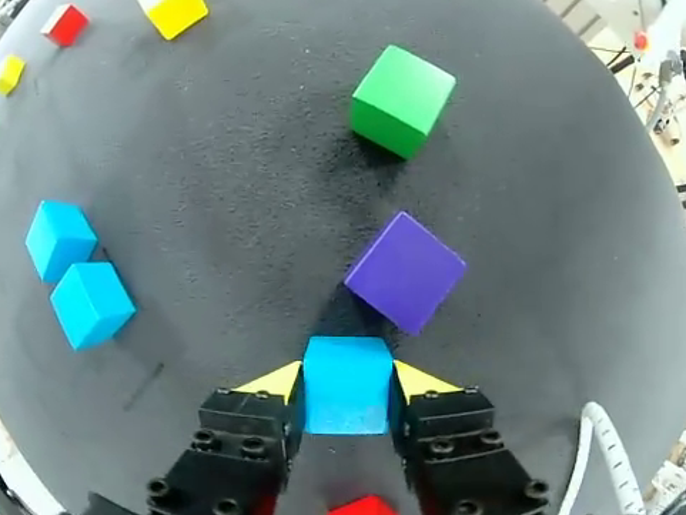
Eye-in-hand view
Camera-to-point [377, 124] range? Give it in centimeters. 11
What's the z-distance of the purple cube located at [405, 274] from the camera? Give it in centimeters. 9
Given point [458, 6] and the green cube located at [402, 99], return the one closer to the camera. green cube located at [402, 99]
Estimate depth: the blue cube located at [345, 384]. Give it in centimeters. 10
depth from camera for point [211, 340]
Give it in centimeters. 12
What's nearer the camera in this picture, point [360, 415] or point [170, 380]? point [360, 415]
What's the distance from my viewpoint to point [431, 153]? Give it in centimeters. 12
